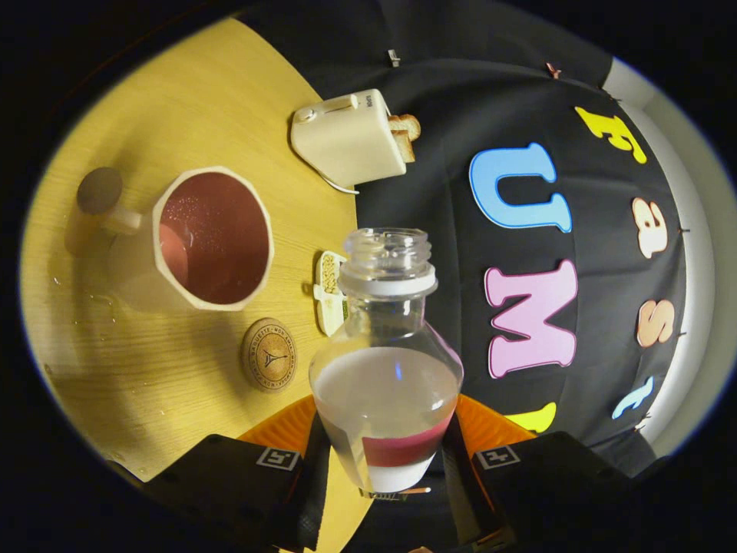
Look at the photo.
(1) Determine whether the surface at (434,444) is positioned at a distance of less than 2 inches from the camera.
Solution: No
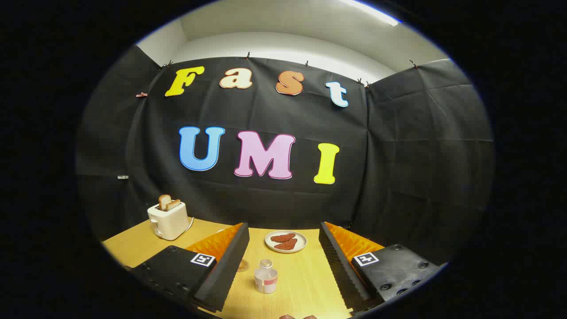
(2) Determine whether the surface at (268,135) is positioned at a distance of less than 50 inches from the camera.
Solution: Yes
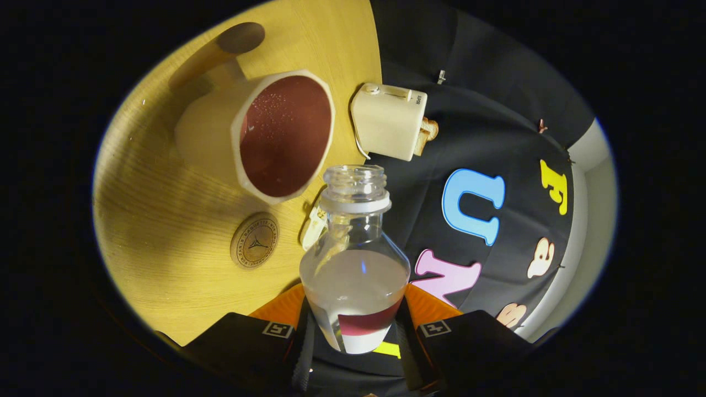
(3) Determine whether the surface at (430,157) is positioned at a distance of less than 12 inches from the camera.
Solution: No
